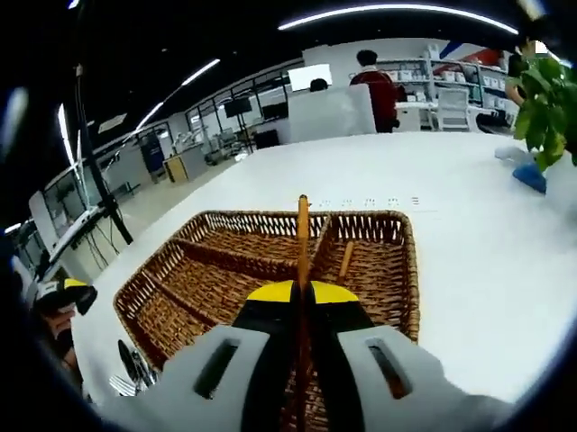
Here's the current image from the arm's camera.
> Could you estimate how much farther pixel (x=151, y=246) is from the camera than pixel (x=451, y=187)? Tell me briefly.
The depth of pixel (x=151, y=246) exceeds that of pixel (x=451, y=187) by 2.8 inches.
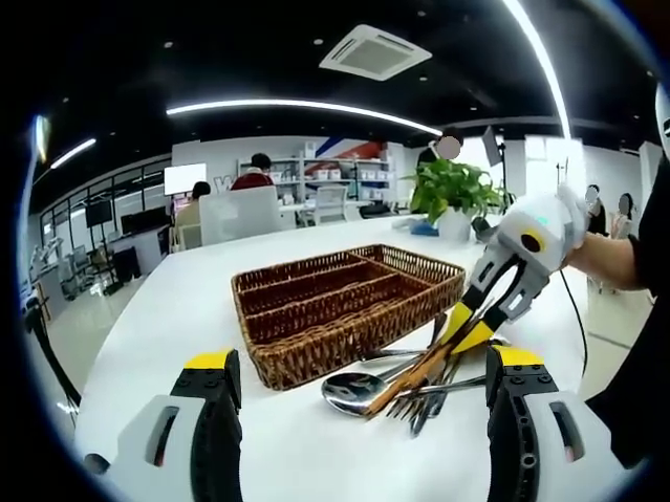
> Could you estimate how much farther pixel (x=474, y=87) is from the camera than pixel (x=283, y=368)? Tell me briefly.
The depth of pixel (x=474, y=87) exceeds that of pixel (x=283, y=368) by 75.0 inches.
